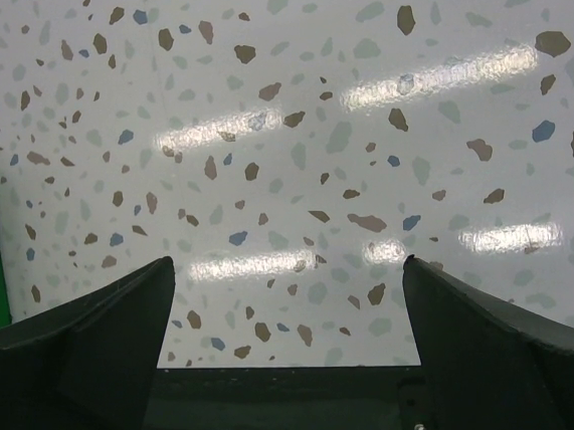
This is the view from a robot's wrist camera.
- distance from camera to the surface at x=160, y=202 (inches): 14.8
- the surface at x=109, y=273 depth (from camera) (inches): 16.0
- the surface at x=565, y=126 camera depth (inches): 10.4
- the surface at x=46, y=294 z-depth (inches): 17.3
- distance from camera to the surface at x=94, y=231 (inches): 15.9
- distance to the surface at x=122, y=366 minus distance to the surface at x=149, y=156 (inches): -10.5
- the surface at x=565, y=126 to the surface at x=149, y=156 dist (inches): 13.2
